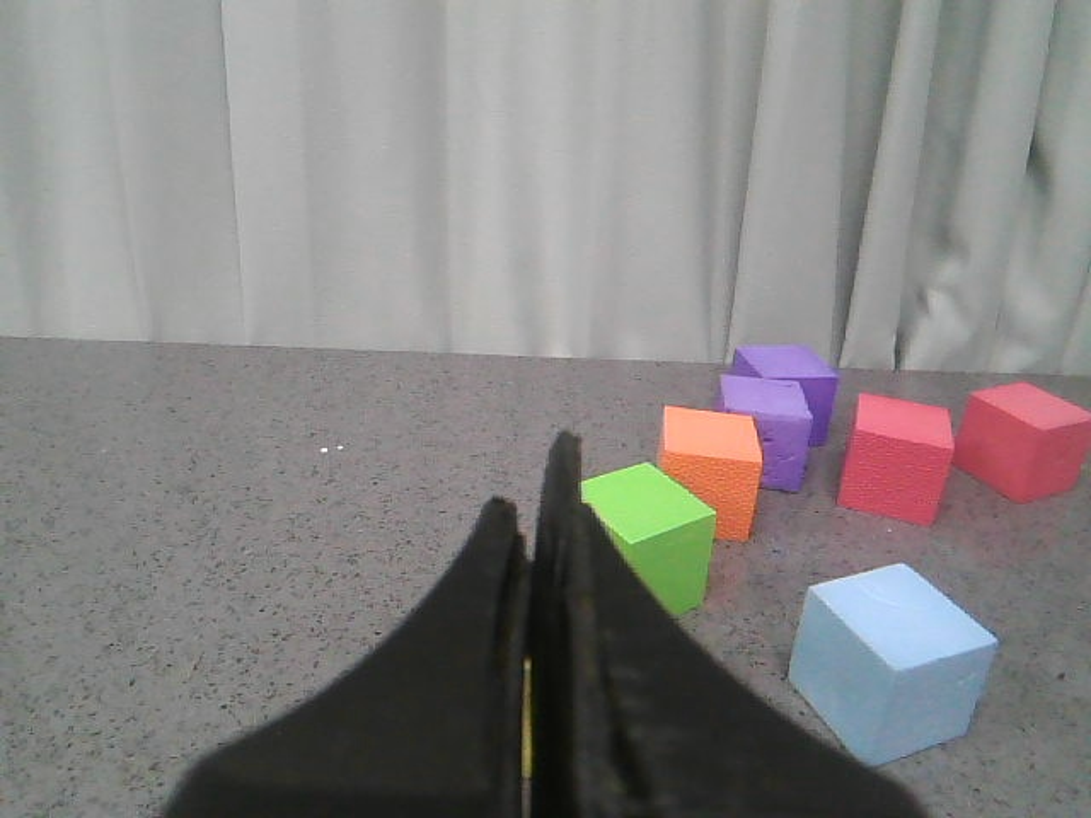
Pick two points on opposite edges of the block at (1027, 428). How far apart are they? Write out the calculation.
Physical span ≈ 8.2 cm
Opposite edges: (999, 489), (1045, 391)
Span in pixels = √((1045 − 999)² + (489 − 391)²) = 108 px
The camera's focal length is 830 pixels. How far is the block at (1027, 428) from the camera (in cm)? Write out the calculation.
Distance from the camera = focal length × physical span / span in pixels = 830 × 8.2 / 108 = 63.0 cm
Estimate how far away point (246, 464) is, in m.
0.588
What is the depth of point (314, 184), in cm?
71.3
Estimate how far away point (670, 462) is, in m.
0.515
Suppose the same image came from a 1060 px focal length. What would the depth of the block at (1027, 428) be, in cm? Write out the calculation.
Distance from the camera = focal length × physical span / span in pixels = 1060 × 8.2 / 108 = 80.5 cm
